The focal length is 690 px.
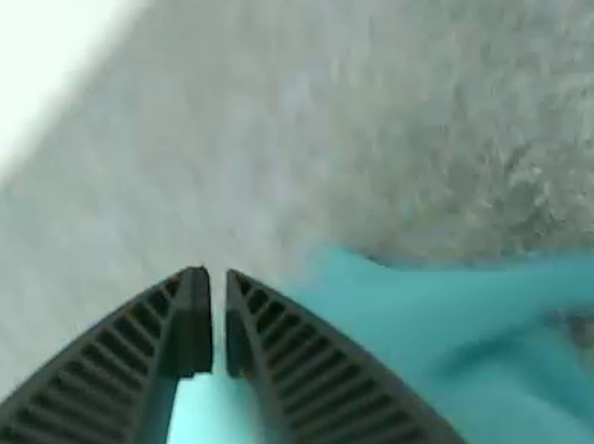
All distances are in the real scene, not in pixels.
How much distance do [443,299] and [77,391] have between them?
0.875ft

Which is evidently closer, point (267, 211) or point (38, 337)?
point (267, 211)

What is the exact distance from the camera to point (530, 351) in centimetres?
32.9

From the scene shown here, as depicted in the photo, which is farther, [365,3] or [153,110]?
[153,110]

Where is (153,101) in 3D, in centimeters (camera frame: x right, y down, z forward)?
(-10.1, -8.5, 47.7)

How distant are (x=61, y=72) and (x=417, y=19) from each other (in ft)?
0.86

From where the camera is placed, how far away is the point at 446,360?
0.34 m

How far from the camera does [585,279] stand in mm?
324

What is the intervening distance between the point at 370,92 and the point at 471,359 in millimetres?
163

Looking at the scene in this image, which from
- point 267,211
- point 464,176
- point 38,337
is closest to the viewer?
point 464,176

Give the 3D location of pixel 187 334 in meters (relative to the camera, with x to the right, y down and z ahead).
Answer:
(-0.019, 0.020, 0.122)

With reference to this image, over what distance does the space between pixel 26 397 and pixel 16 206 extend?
447 mm

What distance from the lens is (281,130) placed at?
0.43 meters

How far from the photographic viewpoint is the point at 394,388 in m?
0.10

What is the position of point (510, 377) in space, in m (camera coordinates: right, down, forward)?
(0.099, 0.072, 0.334)

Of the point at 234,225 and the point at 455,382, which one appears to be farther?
the point at 234,225

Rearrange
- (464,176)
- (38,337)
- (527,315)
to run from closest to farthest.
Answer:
(527,315), (464,176), (38,337)

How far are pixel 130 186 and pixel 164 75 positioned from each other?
0.08m

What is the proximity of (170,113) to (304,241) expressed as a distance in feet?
0.47

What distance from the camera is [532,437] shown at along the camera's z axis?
0.33 metres

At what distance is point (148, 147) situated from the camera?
468mm

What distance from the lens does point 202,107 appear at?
1.501 ft

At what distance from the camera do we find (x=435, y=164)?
0.38m
